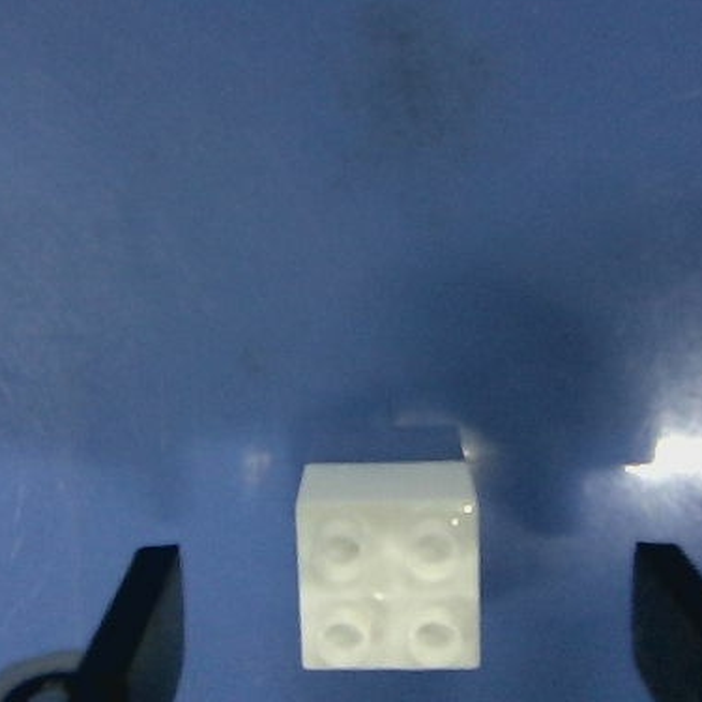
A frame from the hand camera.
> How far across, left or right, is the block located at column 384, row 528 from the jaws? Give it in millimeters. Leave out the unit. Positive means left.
+5
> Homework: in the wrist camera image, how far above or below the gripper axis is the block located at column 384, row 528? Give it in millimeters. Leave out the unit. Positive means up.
+8
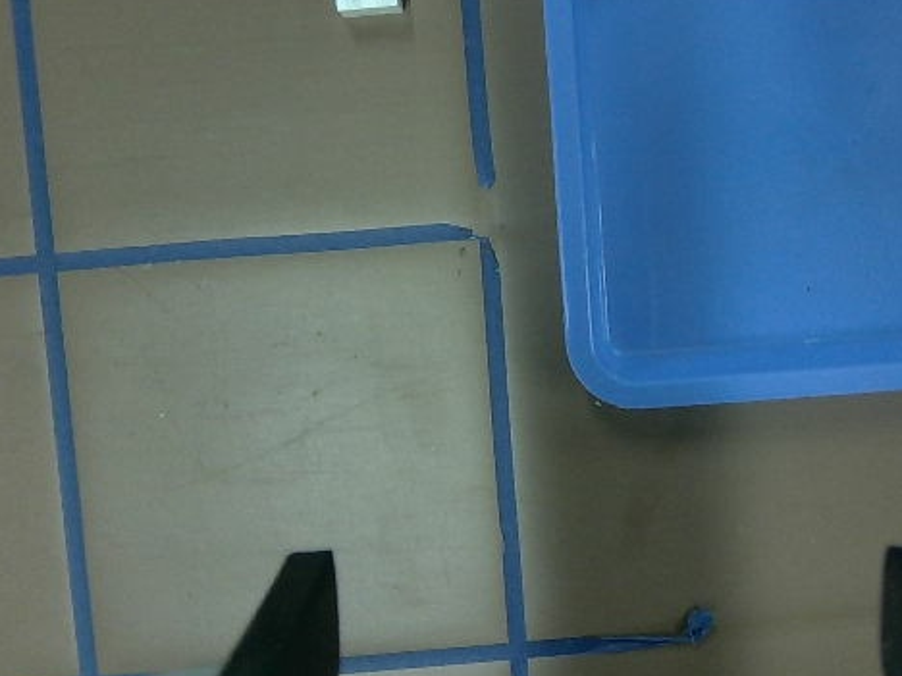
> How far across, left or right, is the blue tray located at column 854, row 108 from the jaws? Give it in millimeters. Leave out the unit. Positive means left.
-158
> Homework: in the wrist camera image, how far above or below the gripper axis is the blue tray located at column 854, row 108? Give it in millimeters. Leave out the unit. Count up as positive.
+93
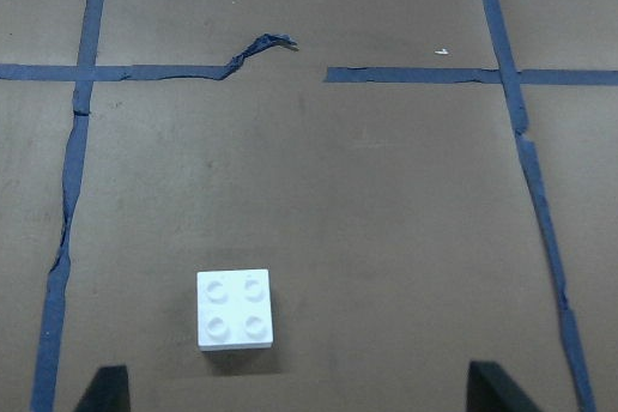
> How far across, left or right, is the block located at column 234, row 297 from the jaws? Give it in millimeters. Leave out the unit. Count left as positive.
+21
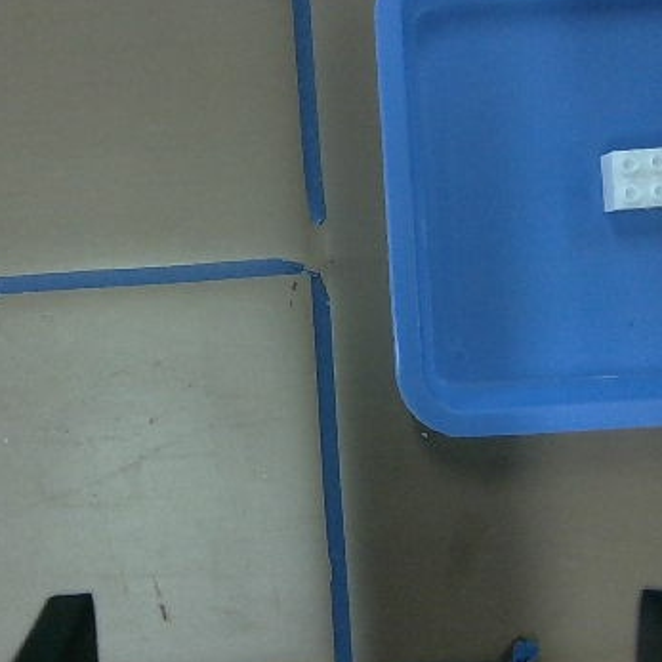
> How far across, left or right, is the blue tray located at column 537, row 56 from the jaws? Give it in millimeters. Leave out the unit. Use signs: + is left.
-121
